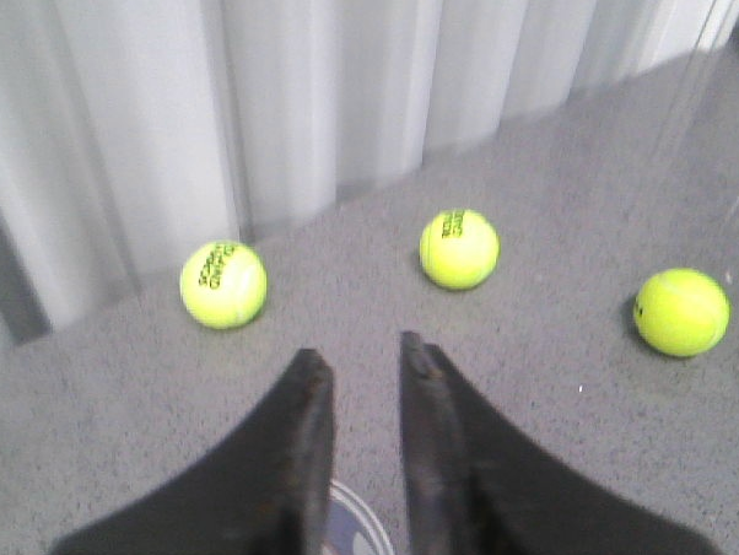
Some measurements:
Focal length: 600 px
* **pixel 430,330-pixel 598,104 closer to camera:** pixel 430,330
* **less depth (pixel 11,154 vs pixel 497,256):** pixel 11,154
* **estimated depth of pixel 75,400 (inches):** 17.7
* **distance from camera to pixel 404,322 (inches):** 20.2
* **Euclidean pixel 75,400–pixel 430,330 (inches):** 10.9
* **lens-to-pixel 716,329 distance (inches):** 18.2
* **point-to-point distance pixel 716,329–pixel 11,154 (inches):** 20.5
